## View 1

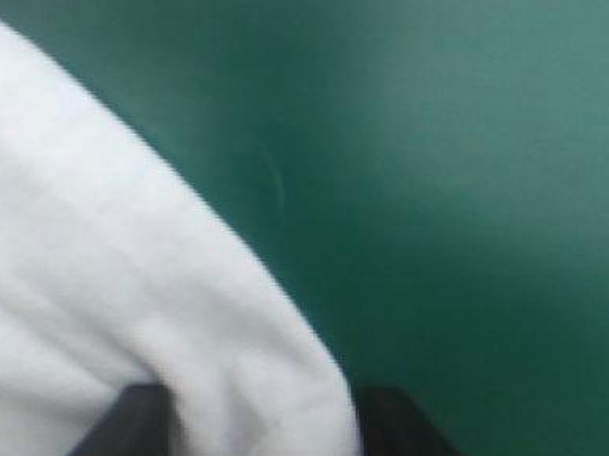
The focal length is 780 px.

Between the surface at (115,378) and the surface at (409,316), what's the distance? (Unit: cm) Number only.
4.1
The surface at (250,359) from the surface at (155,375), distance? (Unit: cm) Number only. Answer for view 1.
1.3
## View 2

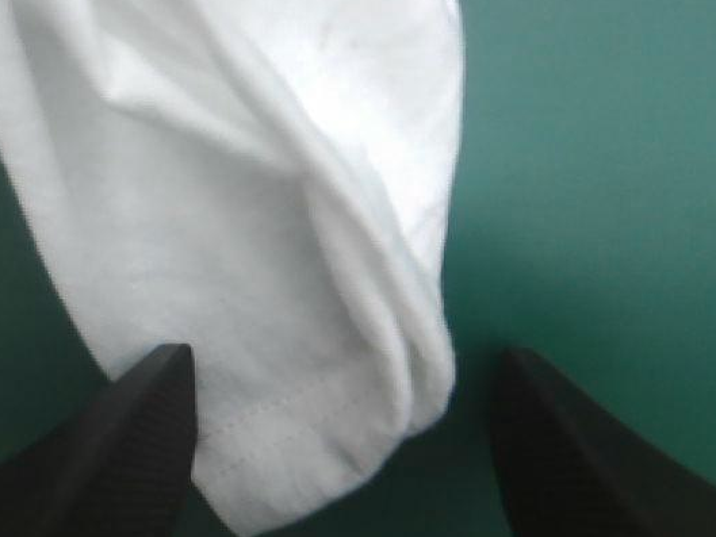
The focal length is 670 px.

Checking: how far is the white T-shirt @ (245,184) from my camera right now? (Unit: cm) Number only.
11.1
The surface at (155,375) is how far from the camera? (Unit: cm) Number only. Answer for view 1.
10.5
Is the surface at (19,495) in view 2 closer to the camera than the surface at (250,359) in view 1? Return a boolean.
true
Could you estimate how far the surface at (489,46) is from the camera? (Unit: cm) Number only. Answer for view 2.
11.1
